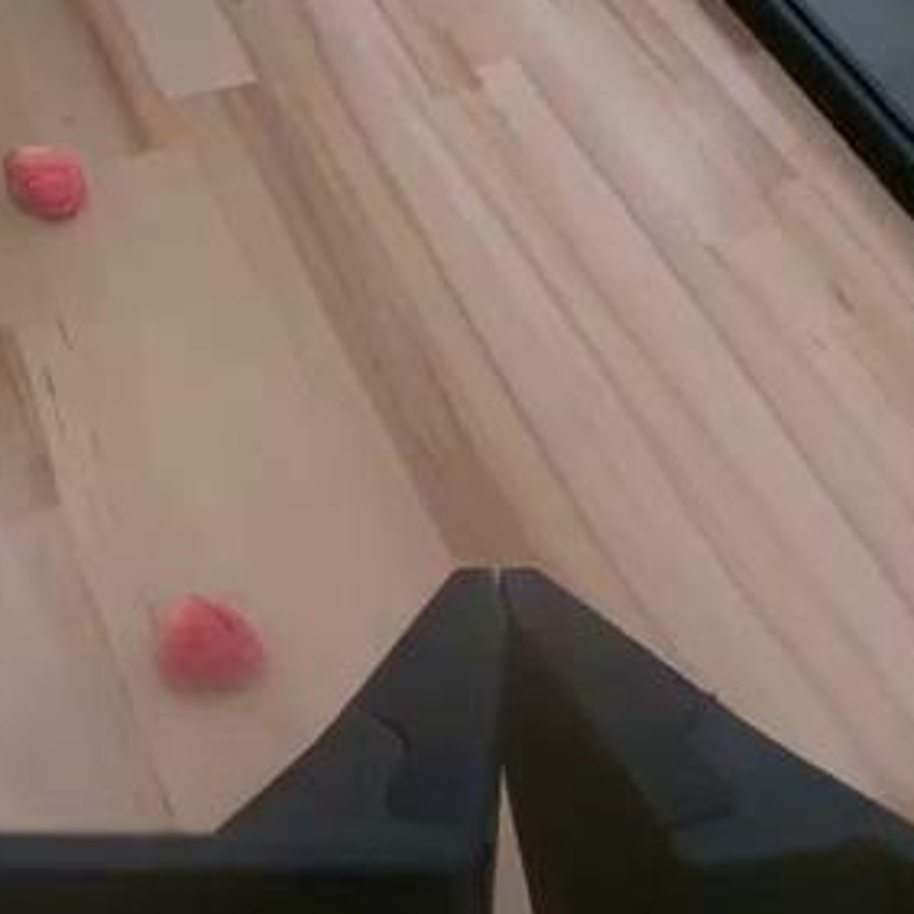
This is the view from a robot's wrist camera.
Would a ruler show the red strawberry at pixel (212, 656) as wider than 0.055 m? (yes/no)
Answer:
No.
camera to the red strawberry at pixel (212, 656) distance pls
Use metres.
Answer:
0.305 m.
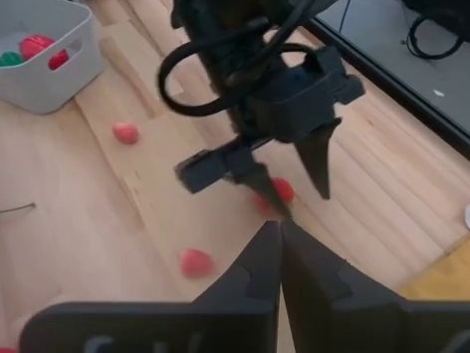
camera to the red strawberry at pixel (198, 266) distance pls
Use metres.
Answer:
0.307 m.
